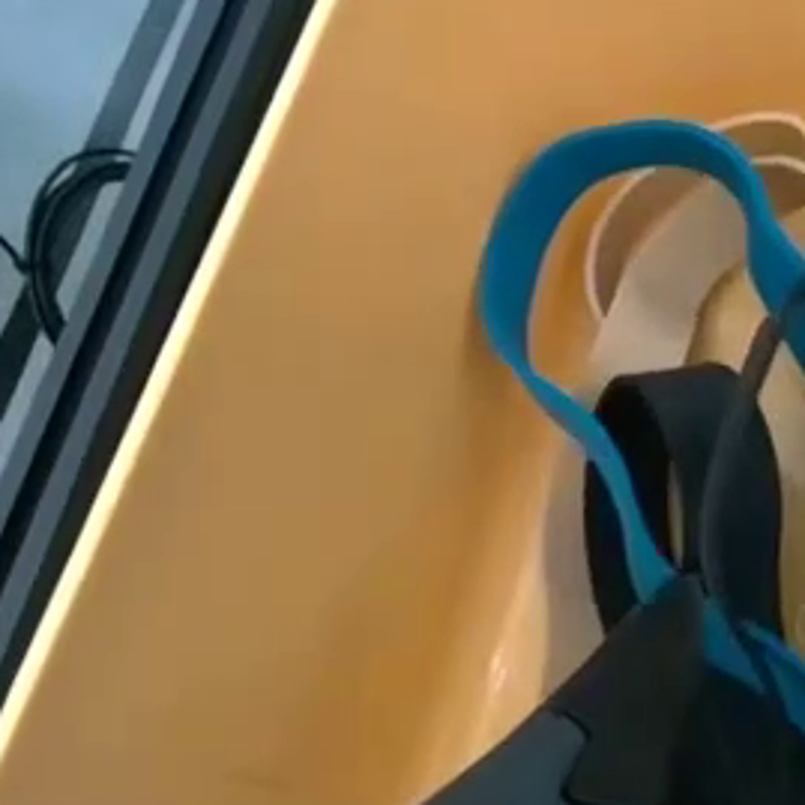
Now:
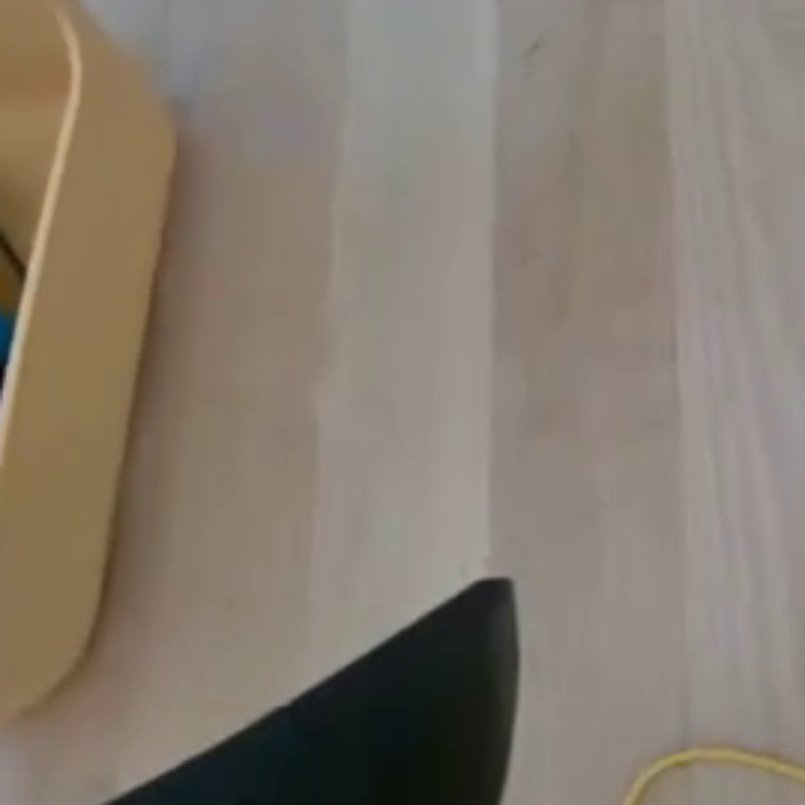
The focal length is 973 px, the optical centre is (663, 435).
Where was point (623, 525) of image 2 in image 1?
out of view
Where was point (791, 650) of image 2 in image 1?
out of view
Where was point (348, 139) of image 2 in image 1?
out of view
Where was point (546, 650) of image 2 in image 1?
out of view
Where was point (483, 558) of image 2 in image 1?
out of view
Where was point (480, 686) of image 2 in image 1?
on the gripper
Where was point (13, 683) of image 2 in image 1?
out of view
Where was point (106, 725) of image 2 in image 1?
out of view
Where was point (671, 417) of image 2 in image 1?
out of view
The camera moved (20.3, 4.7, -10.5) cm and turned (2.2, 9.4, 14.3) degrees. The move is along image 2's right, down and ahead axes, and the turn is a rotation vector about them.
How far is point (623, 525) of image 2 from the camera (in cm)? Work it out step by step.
Same point in image 1: out of view, so can't triangulate
Depth by eye ≈ 22.7 cm
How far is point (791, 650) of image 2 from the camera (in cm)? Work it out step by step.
Same point in image 1: out of view, so can't triangulate
Depth by eye ≈ 21.3 cm
